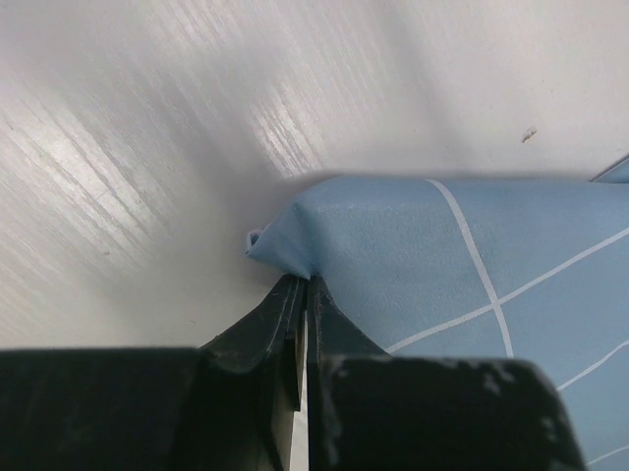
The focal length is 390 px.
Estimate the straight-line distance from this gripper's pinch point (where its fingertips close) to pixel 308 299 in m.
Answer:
0.033

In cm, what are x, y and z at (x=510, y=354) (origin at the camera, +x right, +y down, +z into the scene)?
(9.5, 5.7, 18.8)

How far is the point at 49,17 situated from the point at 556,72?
0.171m

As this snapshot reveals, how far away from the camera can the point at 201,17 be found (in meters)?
0.113

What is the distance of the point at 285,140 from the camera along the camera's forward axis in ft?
0.430

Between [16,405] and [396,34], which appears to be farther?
[396,34]

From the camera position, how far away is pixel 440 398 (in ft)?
0.105

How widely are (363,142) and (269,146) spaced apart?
0.110 feet

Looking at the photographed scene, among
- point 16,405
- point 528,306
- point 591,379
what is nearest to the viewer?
point 16,405

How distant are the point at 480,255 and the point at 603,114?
79mm

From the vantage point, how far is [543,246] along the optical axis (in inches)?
6.41

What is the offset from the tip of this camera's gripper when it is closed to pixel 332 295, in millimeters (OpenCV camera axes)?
(10, 6, 3)

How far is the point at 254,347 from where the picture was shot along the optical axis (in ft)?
0.257

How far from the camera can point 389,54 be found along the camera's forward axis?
13.0cm

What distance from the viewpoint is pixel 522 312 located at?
0.584ft

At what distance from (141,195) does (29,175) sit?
32mm

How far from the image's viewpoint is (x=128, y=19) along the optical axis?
4.29 inches

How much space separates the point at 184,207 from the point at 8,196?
5.2cm

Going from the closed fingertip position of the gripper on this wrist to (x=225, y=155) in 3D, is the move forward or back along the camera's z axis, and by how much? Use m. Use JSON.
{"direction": "back", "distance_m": 0.022}

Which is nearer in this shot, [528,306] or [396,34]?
[396,34]

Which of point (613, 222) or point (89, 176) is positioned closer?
point (89, 176)

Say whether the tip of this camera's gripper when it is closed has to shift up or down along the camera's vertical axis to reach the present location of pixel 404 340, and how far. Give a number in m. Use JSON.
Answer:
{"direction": "down", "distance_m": 0.029}

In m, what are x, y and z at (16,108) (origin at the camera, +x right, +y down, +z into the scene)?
(-0.087, -0.038, 0.110)

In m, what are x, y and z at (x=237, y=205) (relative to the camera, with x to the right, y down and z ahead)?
(-0.028, -0.012, 0.135)

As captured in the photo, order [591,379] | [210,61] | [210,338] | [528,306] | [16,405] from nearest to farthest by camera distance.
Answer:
[16,405] → [210,61] → [210,338] → [528,306] → [591,379]

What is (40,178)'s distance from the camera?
0.117m

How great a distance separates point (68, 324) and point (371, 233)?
11.3cm
